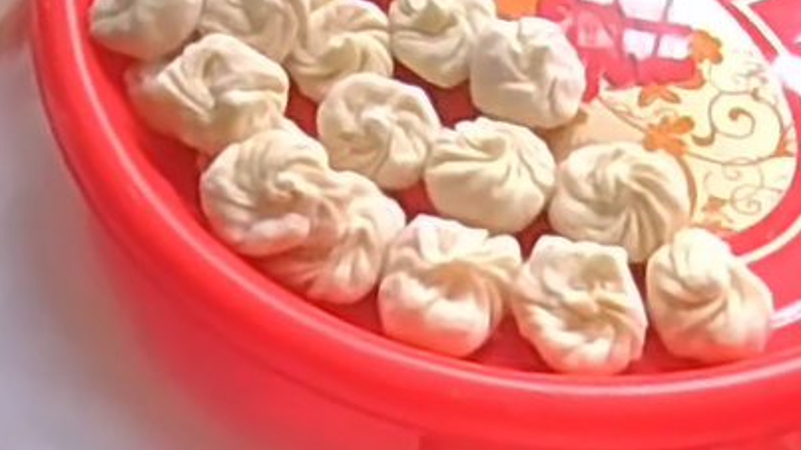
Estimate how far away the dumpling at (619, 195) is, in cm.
32.8
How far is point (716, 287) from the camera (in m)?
0.298
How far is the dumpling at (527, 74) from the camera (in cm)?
35.1
